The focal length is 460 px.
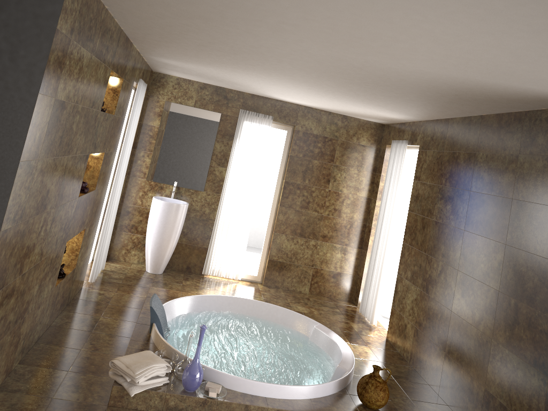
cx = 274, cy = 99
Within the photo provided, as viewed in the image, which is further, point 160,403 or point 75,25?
point 160,403

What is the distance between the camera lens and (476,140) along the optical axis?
4318mm

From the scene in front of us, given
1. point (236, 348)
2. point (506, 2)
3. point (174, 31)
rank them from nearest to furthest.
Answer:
1. point (506, 2)
2. point (174, 31)
3. point (236, 348)

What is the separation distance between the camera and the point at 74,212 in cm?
372

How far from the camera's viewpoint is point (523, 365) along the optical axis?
3.17m

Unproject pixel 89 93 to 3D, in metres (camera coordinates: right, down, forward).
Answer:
(-1.34, -0.04, 3.36)

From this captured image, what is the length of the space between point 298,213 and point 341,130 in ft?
4.27

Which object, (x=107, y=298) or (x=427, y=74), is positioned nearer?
(x=427, y=74)

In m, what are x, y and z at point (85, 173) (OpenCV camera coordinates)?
(-1.76, 0.69, 4.31)

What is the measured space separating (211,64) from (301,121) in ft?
7.03

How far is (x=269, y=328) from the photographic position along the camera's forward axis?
14.8ft

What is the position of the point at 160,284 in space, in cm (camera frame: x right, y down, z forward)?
(-132, 215, 536)

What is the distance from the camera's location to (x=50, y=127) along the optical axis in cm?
270

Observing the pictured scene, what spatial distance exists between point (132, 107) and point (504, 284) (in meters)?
3.93

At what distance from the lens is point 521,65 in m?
2.58

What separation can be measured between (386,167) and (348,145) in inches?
23.7

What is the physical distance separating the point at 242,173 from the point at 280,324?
6.82ft

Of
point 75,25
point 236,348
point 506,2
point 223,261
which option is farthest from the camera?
point 223,261

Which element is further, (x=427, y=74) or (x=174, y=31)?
(x=174, y=31)

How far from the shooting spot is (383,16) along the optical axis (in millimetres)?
2277

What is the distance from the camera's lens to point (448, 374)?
155 inches

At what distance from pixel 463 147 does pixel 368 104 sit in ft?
3.57

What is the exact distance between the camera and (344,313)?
5.75m
